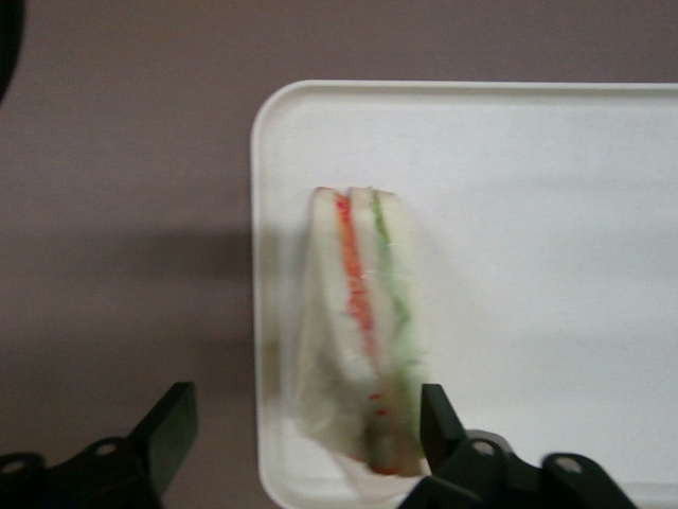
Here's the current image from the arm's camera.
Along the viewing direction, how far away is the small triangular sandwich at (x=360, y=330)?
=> 0.183 metres
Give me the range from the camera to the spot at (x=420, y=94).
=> 0.236 metres
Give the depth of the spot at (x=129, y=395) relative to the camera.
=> 0.268 metres
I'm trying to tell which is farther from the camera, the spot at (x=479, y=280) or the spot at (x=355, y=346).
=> the spot at (x=479, y=280)
